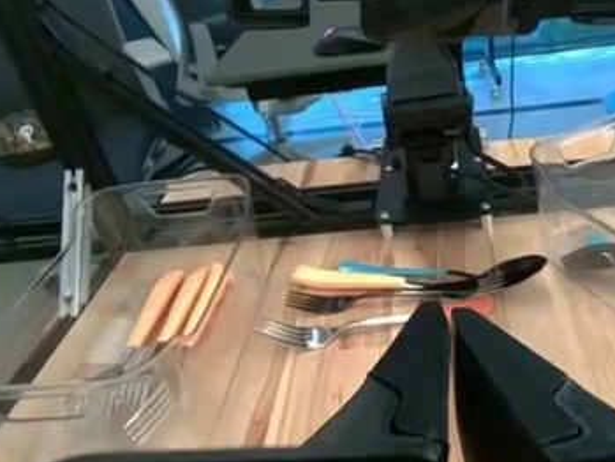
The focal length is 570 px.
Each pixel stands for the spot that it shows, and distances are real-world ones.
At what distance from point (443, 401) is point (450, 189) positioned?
1.818ft

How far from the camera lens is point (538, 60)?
10.536 feet

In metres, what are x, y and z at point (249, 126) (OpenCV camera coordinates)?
(-0.268, -0.510, 2.863)

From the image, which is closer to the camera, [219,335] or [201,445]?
[201,445]

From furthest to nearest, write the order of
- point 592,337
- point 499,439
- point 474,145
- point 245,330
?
point 474,145 > point 245,330 > point 592,337 > point 499,439

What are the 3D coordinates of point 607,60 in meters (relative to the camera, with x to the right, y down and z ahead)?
(1.698, -0.972, 3.005)

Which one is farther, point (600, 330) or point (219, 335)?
point (219, 335)

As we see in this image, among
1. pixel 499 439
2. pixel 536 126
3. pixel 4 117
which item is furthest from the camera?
pixel 536 126

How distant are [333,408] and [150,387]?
15.3cm

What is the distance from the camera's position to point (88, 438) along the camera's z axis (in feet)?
1.527

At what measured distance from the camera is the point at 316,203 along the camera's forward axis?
0.648 m

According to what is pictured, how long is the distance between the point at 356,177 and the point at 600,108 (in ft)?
7.547

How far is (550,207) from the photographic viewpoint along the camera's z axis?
0.495 metres

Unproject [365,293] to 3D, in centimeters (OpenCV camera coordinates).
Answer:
(5.6, 5.8, 53.2)

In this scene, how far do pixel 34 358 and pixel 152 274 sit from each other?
0.134 m

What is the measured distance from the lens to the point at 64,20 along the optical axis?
0.601m

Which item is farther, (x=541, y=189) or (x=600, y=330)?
(x=541, y=189)

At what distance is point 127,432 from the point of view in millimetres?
457

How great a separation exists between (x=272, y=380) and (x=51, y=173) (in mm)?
1507

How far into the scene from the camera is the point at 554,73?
300.7 centimetres

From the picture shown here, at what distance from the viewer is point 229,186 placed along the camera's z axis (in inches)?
25.13

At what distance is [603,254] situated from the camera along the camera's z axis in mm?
457

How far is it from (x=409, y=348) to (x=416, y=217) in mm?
523
